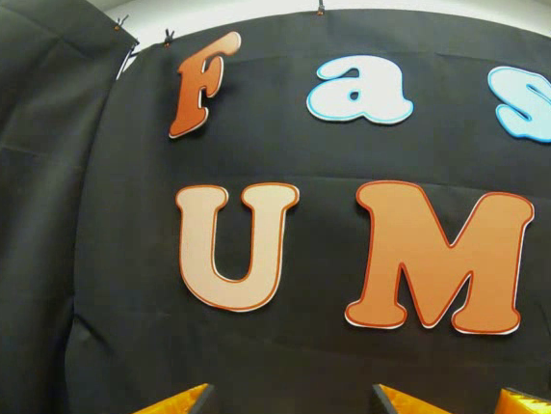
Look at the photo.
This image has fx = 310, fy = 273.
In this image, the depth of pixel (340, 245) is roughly 23.5 inches.
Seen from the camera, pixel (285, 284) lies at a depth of 24.0 inches.
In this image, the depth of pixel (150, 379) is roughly 26.0 inches.
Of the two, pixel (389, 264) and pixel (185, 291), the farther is pixel (185, 291).
